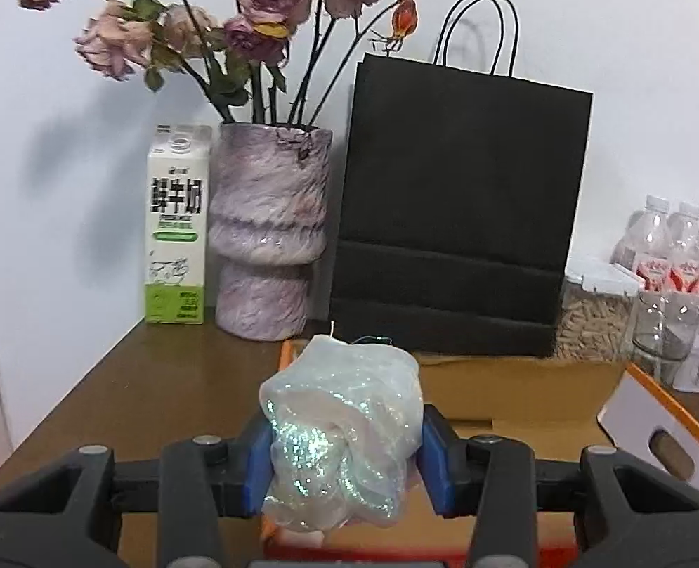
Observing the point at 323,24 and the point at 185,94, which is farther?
the point at 185,94

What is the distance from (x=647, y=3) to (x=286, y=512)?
75.8cm

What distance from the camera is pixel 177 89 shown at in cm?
63.8

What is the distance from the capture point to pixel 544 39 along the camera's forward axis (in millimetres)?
595

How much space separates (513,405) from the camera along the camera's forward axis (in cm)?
47.0

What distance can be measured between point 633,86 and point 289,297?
21.13 inches

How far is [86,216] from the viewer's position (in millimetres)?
692

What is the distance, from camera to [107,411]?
1.378 feet

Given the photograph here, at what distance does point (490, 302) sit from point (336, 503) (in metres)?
0.477

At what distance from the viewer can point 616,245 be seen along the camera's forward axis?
0.670 m

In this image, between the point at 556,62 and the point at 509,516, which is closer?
the point at 509,516

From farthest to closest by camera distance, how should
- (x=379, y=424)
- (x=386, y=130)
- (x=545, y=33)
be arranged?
(x=545, y=33) > (x=386, y=130) > (x=379, y=424)

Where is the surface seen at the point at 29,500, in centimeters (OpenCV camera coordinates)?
(-5.9, 4.0, 7.8)

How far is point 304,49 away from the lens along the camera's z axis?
61.4 cm

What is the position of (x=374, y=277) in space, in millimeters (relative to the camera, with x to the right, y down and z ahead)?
(27, -7, 576)

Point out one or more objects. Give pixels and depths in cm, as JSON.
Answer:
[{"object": "open orange cardboard box", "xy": [537, 394], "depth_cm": 46.8}, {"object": "cut-out handle", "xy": [667, 436], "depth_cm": 38.1}, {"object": "brown wooden table", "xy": [129, 394], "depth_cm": 45.4}]

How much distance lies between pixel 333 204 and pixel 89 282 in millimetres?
394

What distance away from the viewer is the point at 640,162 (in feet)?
2.079
